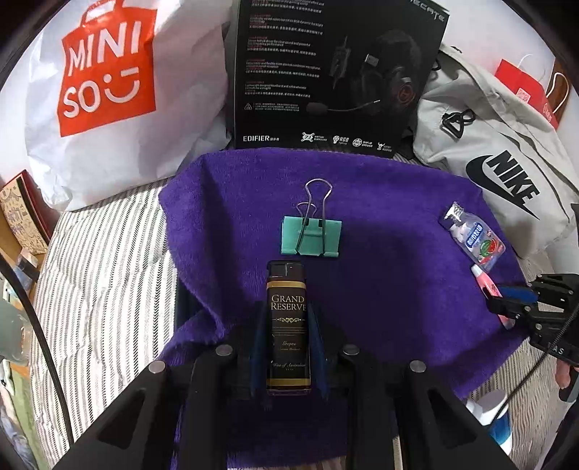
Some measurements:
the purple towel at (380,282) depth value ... 15 cm.
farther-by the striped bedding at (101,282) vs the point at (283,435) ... 4 cm.
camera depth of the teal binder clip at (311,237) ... 15 cm.
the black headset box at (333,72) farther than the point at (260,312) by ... 5 cm.
